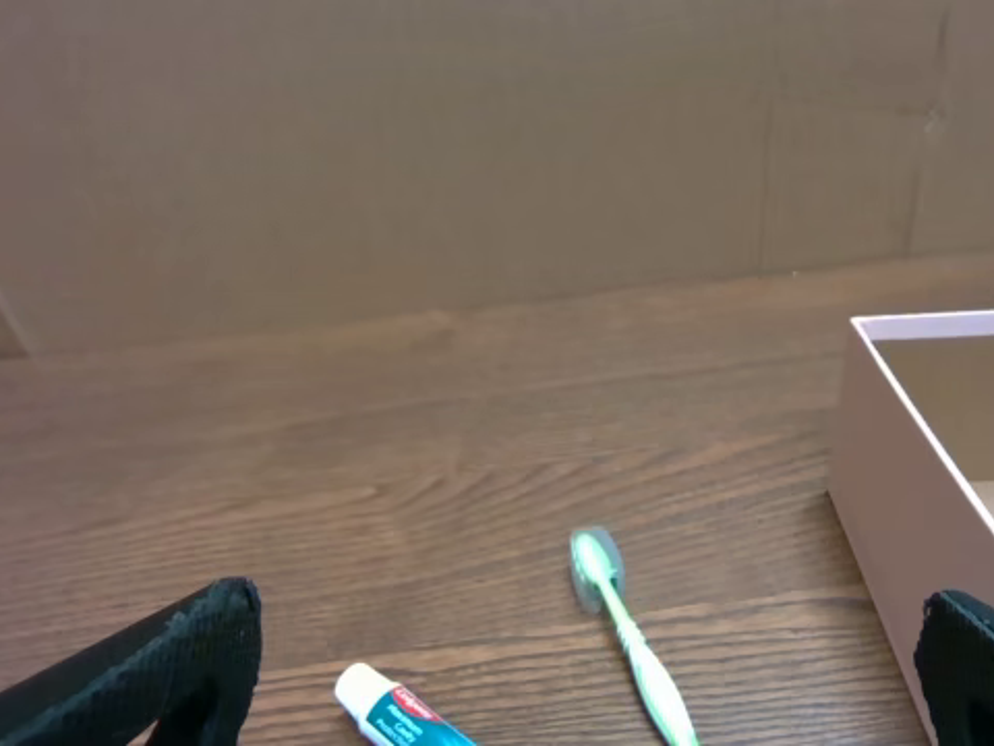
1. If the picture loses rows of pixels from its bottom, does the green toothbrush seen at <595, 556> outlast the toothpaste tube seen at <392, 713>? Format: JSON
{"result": "yes"}
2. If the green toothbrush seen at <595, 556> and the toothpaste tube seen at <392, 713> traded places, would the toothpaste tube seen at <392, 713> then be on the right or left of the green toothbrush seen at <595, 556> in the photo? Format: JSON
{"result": "right"}
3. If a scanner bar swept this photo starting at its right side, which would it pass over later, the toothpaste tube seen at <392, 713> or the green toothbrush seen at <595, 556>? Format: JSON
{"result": "the toothpaste tube"}
